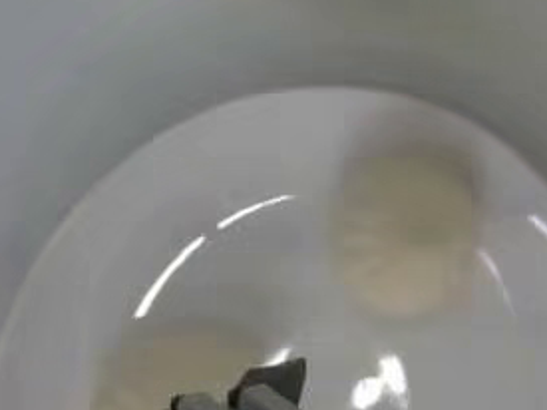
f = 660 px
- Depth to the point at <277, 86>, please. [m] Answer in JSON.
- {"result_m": 0.347}
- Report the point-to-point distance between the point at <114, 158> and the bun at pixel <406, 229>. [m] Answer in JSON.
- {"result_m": 0.151}
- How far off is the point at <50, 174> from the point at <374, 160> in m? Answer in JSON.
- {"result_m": 0.156}
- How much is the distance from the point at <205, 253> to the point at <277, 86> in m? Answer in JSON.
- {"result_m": 0.093}
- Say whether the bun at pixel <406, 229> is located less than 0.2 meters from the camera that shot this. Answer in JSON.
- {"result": false}
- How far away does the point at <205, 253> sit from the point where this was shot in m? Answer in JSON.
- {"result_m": 0.338}
